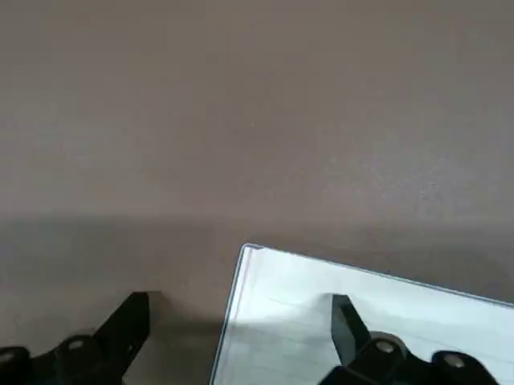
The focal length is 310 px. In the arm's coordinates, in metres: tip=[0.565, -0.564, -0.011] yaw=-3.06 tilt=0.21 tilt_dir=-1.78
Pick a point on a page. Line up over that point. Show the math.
Page: pixel (289, 304)
Where the gripper would land: (241, 297)
Error right in the picture ≈ 0.022 m
Error up in the picture ≈ 0.001 m
Picture right, in the arm's axes = (cos(yaw), sin(yaw)) = (cos(-3.06), sin(-3.06)) = (-0.997, -0.082)
Picture up, in the arm's axes = (-sin(yaw), cos(yaw)) = (0.082, -0.997)
Move = error right × picture right + error up × picture up = 0.022 × (-0.997, -0.082) + 0.001 × (0.082, -0.997) = (-0.022, -0.003) m
New position = tip + move = (0.565, -0.564) + (-0.022, -0.003) = (0.543, -0.567) m
Distance to move = √((-0.022)² + (-0.003)²) = 0.022 m
Lined up already (within 0.02 m)? 0.022 ≥ 0.02, so no
